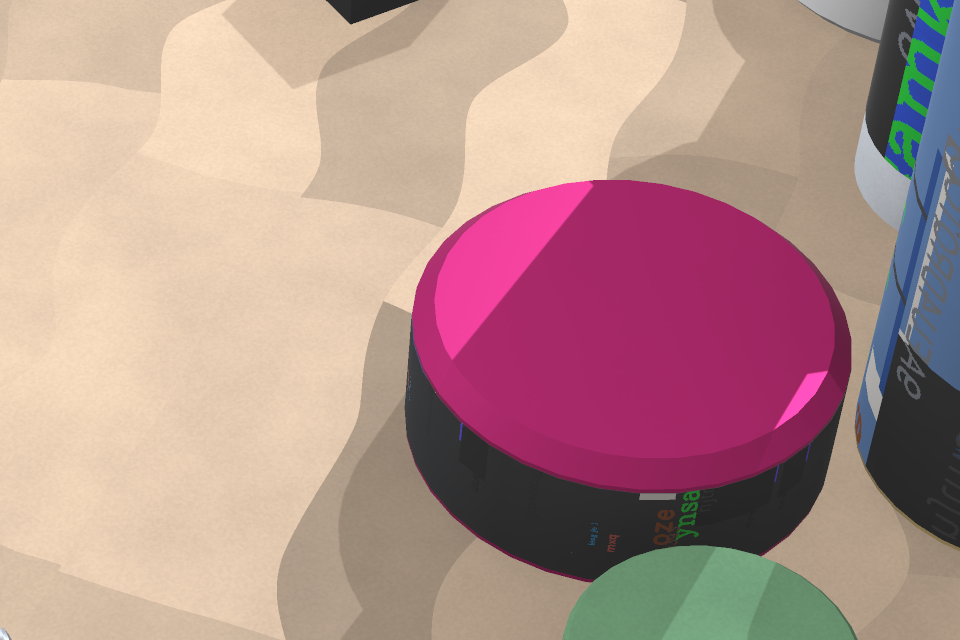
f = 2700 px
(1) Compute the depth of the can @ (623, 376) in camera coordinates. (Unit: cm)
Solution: Approximately 50.3 cm
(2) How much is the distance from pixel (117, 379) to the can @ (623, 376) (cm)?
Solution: Approximately 10.7 cm
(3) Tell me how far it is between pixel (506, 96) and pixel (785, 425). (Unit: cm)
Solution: Approximately 14.7 cm
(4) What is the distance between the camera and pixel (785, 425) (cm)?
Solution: Approximately 49.8 cm
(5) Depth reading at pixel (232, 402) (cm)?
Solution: Approximately 54.0 cm
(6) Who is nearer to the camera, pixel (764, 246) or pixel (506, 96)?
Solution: Pixel (764, 246)
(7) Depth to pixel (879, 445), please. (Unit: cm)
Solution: Approximately 52.5 cm
